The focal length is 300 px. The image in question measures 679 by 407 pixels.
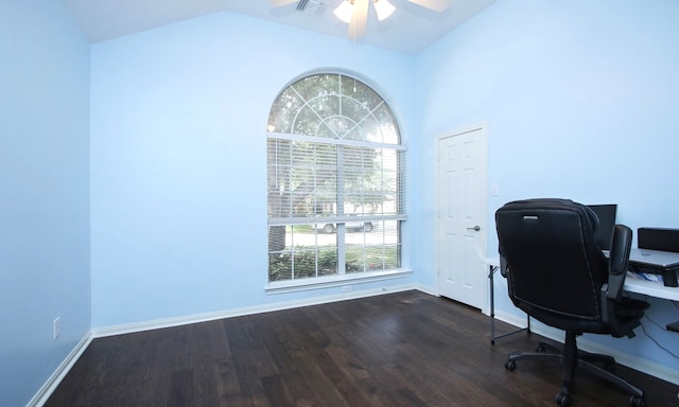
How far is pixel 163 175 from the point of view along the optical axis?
9.33 ft

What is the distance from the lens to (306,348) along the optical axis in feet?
7.82

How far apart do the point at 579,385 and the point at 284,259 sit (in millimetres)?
2702

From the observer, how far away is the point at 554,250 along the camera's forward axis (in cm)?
162

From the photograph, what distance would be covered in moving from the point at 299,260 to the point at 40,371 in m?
2.21

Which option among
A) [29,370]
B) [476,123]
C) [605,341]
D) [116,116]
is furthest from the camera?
[476,123]

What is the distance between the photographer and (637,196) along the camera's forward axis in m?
2.04

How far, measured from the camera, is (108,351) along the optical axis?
237 cm

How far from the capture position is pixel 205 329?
2.78 m

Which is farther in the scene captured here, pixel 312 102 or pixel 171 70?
pixel 312 102

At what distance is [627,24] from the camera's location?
2072 millimetres

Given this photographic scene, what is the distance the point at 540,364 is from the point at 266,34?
3.91 m

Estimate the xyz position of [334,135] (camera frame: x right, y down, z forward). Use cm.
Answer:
(-6, -85, 367)

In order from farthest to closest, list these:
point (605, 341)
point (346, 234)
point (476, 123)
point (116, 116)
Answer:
point (346, 234), point (476, 123), point (116, 116), point (605, 341)

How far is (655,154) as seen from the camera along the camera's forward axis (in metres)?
1.96

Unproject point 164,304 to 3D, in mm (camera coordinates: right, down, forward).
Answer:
(-1669, 969, 2830)

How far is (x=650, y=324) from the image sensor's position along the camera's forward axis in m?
1.99

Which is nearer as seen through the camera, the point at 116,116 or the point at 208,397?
the point at 208,397

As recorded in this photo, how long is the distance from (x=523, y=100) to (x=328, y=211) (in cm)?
230

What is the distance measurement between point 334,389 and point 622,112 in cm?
274

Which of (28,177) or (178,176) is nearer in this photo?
(28,177)

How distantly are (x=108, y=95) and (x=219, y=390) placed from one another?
2.65m

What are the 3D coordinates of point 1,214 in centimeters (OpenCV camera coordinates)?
(-167, 6, 146)
